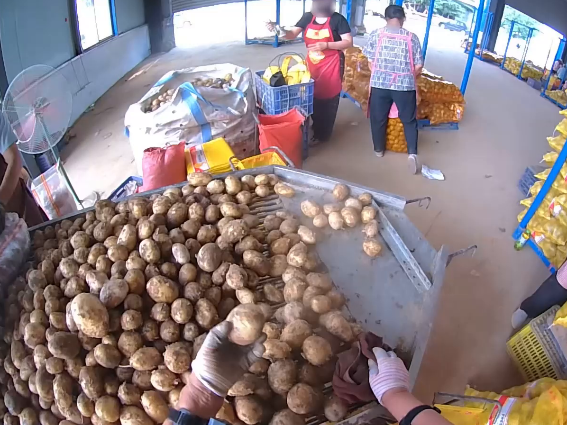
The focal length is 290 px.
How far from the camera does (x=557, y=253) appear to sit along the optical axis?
159.3cm

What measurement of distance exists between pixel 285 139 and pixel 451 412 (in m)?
1.784

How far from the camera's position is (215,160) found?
1.802 meters

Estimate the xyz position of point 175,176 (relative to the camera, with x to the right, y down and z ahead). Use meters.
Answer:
(-0.684, -0.231, 1.736)

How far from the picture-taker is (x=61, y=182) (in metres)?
1.859

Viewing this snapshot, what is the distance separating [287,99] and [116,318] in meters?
2.039

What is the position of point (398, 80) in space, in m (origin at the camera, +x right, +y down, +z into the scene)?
(0.969, -1.206, 2.260)

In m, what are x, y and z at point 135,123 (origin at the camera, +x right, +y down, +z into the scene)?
(-1.300, -0.772, 2.211)

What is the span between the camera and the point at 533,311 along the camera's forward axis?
1.374 meters

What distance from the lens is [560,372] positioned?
878mm

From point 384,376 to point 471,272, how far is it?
1735mm

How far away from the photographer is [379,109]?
2.585m

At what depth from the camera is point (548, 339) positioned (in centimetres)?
104.8

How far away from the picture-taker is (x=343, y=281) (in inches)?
34.73

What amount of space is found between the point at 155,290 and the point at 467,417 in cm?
93.2

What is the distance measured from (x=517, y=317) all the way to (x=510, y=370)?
1.458ft

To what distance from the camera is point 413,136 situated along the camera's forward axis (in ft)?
8.326

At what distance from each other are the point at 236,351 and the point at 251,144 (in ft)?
6.913
